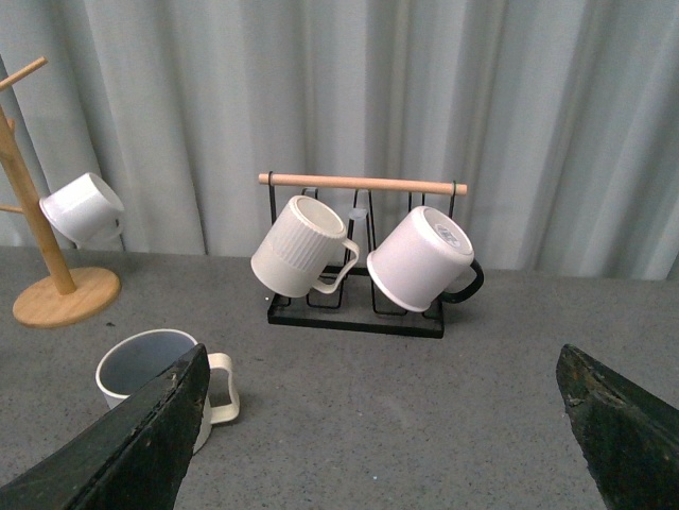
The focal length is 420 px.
Robot self-check: advance 25 inches in gripper direction; still short of the small white cup near [428, 250]? Return a boolean.

False

Measure the sideways offset of the small white cup near [428, 250] from the jaws. Answer in inches. Round it.

3 inches right.

